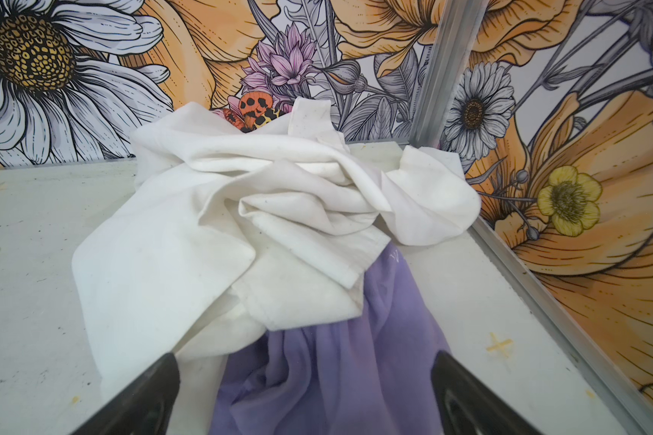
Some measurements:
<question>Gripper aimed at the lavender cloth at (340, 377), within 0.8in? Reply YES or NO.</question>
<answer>NO</answer>
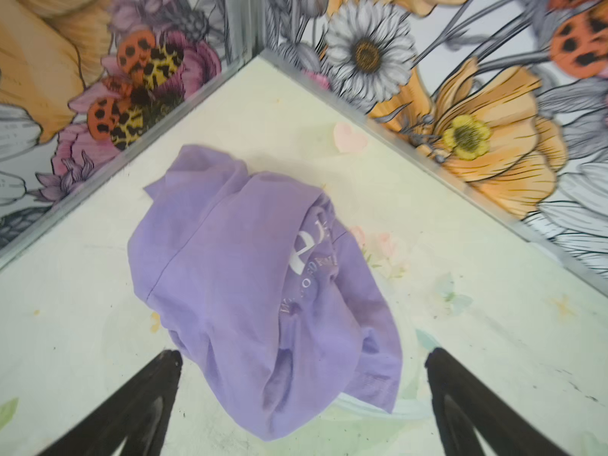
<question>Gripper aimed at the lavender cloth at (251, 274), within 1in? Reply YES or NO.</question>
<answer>NO</answer>
